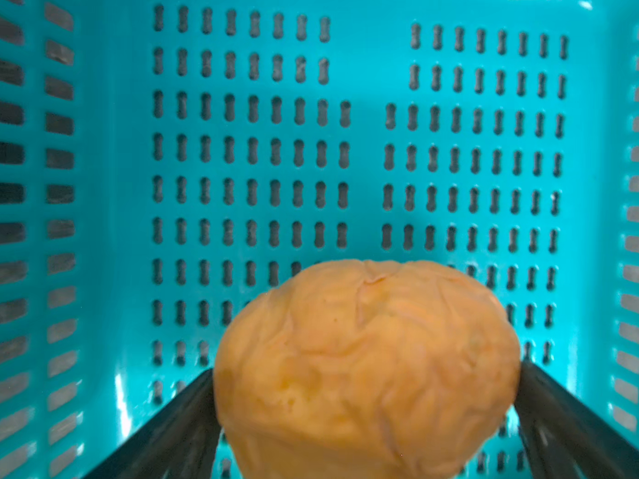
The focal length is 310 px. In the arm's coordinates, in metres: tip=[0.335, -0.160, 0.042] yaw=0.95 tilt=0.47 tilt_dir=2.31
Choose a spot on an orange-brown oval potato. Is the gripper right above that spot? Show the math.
Orange-brown oval potato: at (368, 366)
Spot straight below the gripper: (365, 385)
Error right in the image ≈ -0.002 m
Error up in the image ≈ 0.015 m
Image right, in the arm's axes = (cos(yaw), sin(yaw)) = (cos(0.95), sin(0.95)) = (0.582, 0.813)
Image up, in the arm's axes = (-sin(yaw), cos(yaw)) = (-0.813, 0.582)
Move = error right × image right + error up × image up = -0.002 × (0.582, 0.813) + 0.015 × (-0.813, 0.582) = (-0.013, 0.007) m
Target = tip + move = (0.335, -0.160) + (-0.013, 0.007) = (0.322, -0.153) m
Length of the move = √((-0.013)² + 0.007²) = 0.015 m
Lined up (within 0.02 m)? 0.015 < 0.02, so yes
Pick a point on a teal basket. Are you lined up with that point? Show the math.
Teal basket: at (212, 111)
Spot straight below the gripper: (365, 385)
Error right in the image ≈ -0.055 m
Error up in the image ≈ 0.086 m
Image right, in the arm's axes = (cos(yaw), sin(yaw)) = (cos(0.95), sin(0.95)) = (0.582, 0.813)
Image up, in the arm's axes = (-sin(yaw), cos(yaw)) = (-0.813, 0.582)
Move = error right × image right + error up × image up = -0.055 × (0.582, 0.813) + 0.086 × (-0.813, 0.582) = (-0.102, 0.005) m
Target = tip + move = (0.335, -0.160) + (-0.102, 0.005) = (0.233, -0.155) m
Length of the move = √((-0.102)² + 0.005²) = 0.102 m
Lined up (within 0.02 m)? 0.102 ≥ 0.02, so no
